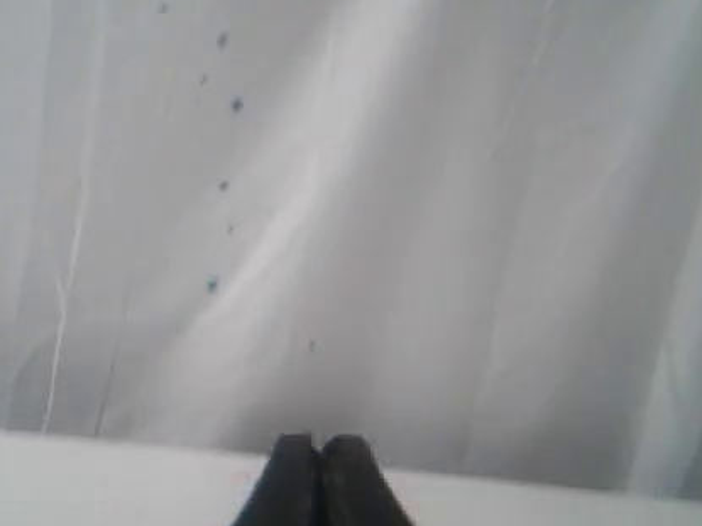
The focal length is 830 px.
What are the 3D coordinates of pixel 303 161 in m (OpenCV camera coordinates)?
(-0.046, -0.099, 0.813)

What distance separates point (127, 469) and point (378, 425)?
289 mm

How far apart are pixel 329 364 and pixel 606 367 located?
325 mm

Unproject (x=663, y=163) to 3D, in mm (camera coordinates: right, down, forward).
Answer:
(336, -107, 924)

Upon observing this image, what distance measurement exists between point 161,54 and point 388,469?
481mm

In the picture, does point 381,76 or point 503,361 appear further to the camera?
point 503,361

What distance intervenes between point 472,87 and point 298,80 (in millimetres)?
178

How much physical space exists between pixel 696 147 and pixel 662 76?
8.8cm

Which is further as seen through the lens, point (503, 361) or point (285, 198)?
point (503, 361)

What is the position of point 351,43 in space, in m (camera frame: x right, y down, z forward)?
(0.000, -0.212, 0.809)

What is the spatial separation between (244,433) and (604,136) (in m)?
0.489

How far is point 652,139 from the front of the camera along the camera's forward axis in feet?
3.006

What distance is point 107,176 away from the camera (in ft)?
2.515

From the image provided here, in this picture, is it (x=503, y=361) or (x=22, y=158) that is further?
(x=503, y=361)

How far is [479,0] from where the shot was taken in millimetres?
832

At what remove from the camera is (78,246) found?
77.1cm

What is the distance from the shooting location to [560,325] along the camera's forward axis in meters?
0.928

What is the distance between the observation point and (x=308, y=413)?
85.9 cm

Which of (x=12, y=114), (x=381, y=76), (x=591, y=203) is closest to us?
(x=12, y=114)

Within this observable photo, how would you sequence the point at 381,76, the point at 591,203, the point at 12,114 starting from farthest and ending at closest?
the point at 591,203 → the point at 381,76 → the point at 12,114

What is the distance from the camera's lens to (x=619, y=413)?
0.972 meters

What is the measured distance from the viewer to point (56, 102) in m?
0.741

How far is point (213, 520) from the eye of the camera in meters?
0.638
